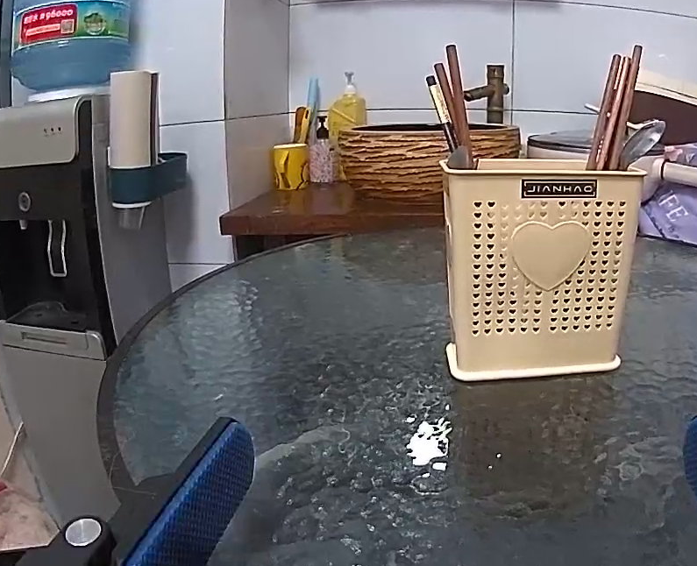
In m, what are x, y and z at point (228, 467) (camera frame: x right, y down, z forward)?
(-0.027, 0.039, 0.108)

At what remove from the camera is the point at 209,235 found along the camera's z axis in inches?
44.33

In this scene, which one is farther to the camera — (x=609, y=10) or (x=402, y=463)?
(x=609, y=10)

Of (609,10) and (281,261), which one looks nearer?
(281,261)

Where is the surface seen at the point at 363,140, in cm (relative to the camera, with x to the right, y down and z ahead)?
(2.3, -27.0, 100.2)

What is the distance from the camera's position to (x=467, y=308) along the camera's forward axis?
14.58 inches

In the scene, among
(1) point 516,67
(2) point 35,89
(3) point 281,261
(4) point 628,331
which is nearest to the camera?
(4) point 628,331

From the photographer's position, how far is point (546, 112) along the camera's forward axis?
127.3cm

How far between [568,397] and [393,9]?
3.981 ft

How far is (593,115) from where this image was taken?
1248mm

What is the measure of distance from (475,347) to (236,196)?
0.845 meters

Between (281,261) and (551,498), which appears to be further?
(281,261)

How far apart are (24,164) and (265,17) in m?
0.658

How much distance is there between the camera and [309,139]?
1306mm

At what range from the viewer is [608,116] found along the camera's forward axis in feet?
1.255

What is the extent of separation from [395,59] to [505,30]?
0.967ft

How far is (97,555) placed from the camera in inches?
2.90

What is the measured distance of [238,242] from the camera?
1118mm

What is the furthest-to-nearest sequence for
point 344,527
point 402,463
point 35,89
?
point 35,89 → point 402,463 → point 344,527

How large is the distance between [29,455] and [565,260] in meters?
1.253

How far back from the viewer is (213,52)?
39.40 inches

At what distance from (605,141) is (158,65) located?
96.2 centimetres

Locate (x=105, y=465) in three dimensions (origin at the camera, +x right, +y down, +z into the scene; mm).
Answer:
(-163, 116, 311)
